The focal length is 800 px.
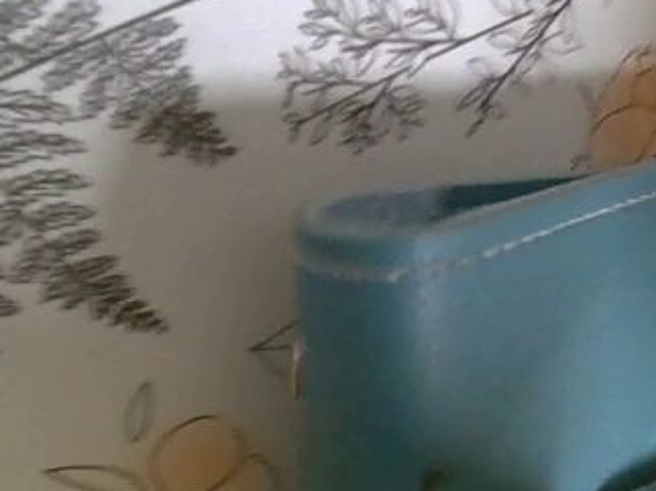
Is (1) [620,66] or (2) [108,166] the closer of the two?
(2) [108,166]

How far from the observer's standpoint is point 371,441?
71 millimetres

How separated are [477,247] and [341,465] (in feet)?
0.08

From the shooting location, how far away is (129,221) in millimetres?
80

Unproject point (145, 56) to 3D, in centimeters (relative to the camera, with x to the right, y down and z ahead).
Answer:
(-1.7, -1.8, 7.7)

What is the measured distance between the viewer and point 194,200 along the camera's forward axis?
83 millimetres

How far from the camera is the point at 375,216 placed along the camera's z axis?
0.09 meters

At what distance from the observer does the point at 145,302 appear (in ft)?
0.27

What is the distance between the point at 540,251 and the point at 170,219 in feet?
0.12

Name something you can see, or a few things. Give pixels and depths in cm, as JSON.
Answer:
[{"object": "card holder", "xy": [510, 331], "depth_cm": 7.6}]

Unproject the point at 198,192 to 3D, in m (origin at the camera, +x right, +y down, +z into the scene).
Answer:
(-0.013, -0.005, 0.083)

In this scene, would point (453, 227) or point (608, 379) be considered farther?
point (608, 379)

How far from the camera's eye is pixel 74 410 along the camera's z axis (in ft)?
0.27

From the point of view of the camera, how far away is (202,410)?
0.09 metres

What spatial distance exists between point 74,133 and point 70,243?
1.0cm

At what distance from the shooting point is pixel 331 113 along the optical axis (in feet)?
0.28

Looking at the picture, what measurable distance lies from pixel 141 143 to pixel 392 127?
0.092 ft
